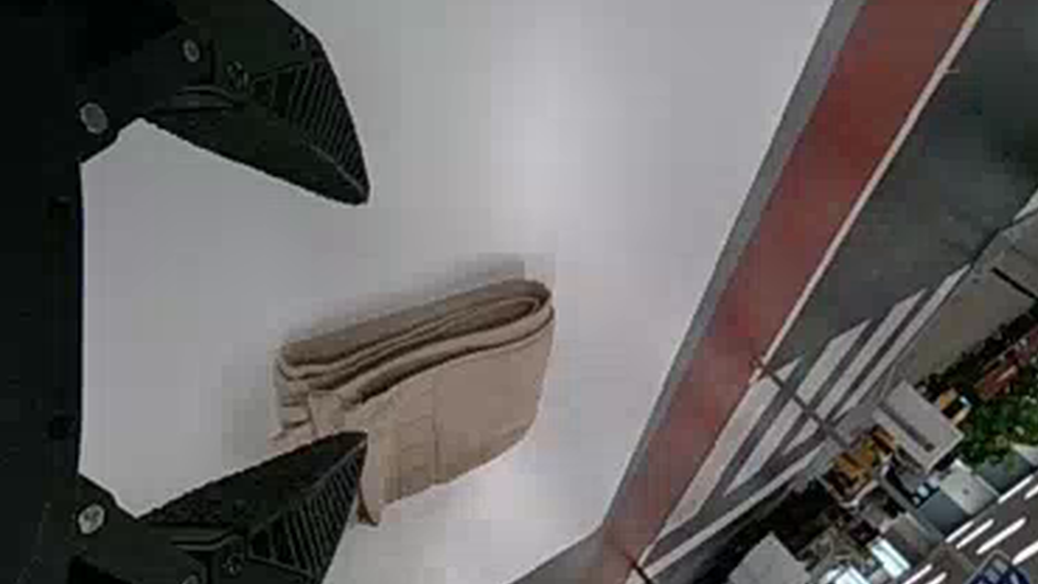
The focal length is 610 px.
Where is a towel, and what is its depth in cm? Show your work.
Pixel: (467, 405)
Edges: (270, 444), (542, 376)
Size in the image = sqrt((542 - 270)^2 + (444 - 376)^2) = 280 px
Real size: about 20.7 cm
Distance = focal length * real size / size in the image = 610 * 20.7 / 280 = 45.1 cm
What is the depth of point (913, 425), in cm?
707.3
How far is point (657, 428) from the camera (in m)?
3.452
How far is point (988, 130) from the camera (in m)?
3.506
